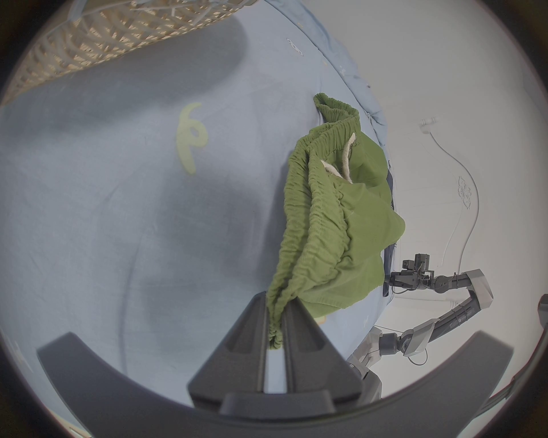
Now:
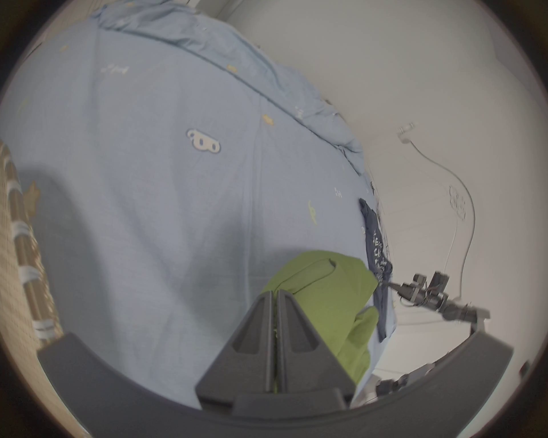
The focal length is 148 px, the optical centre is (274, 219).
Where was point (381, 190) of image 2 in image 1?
[397, 170]
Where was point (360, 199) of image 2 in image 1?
hidden
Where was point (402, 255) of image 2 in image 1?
[408, 229]
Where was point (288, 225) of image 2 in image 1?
hidden
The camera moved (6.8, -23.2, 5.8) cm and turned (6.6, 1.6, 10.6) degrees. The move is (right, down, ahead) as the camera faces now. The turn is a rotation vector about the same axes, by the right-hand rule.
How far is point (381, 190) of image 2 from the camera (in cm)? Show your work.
In image 1: (397, 170)
Lens distortion: too large to triangulate
Depth by eye ≈ 93.5 cm
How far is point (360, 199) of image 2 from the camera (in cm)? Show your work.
In image 1: hidden, so can't triangulate
Depth by eye ≈ 61.9 cm
